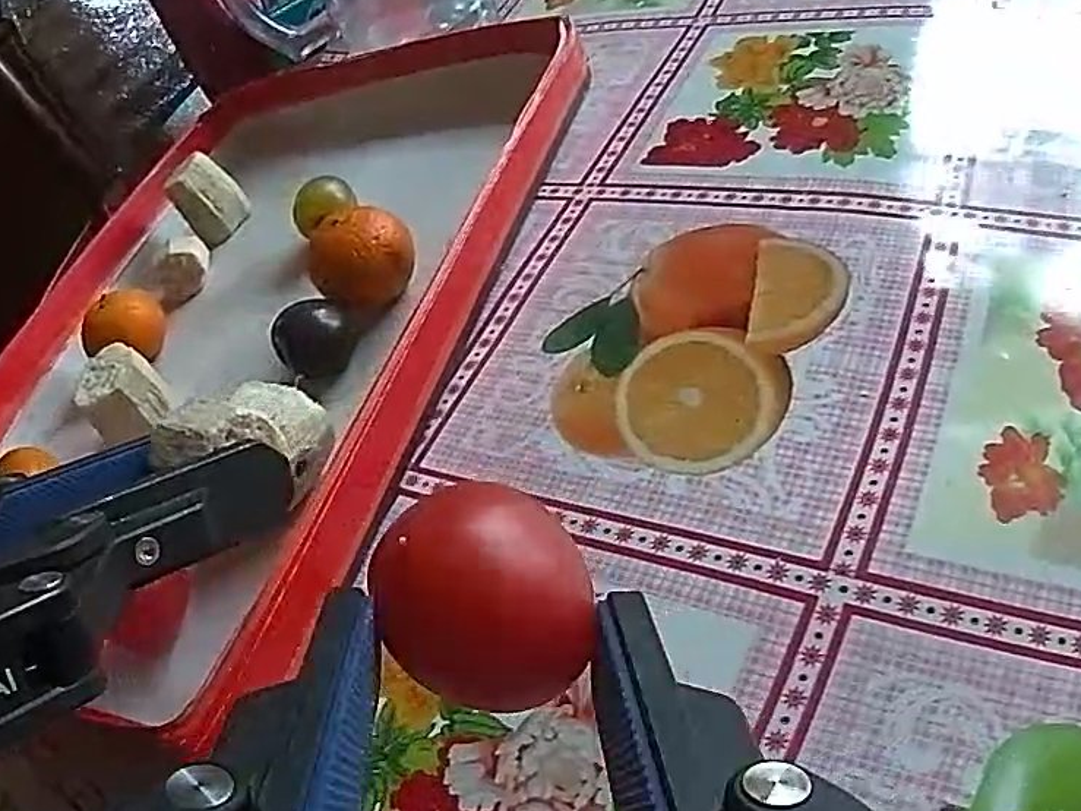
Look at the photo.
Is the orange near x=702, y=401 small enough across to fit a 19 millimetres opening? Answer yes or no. No
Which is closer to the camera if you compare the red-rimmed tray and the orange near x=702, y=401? The orange
